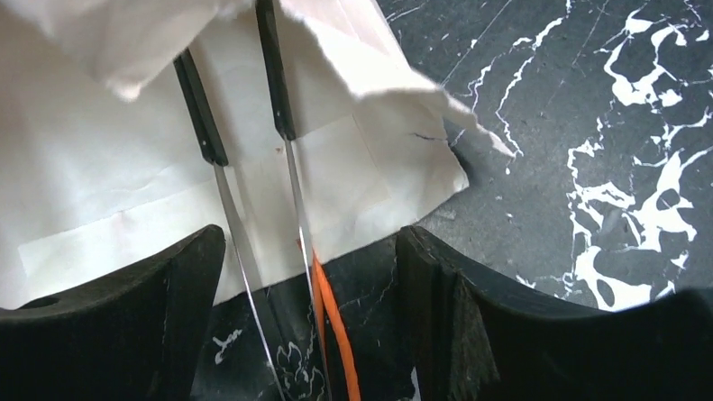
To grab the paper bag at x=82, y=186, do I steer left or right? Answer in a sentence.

To reach the paper bag at x=82, y=186, the hand has to go left.

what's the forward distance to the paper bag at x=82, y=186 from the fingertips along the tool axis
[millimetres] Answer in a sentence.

Measured along the approach axis, the fingertips are short of the paper bag at x=82, y=186 by 37 mm.

